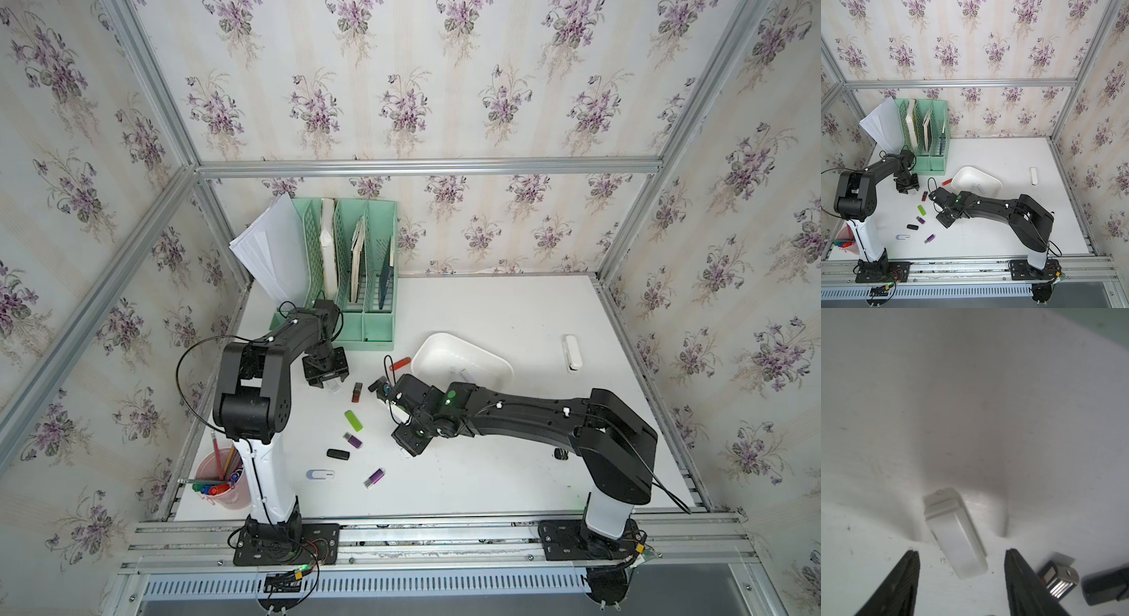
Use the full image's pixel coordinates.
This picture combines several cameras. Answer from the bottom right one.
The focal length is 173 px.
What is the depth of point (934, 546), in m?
0.10
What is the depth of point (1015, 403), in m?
0.07
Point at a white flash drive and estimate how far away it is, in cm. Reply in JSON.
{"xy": [956, 539], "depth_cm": 9.9}
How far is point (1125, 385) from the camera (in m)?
0.07
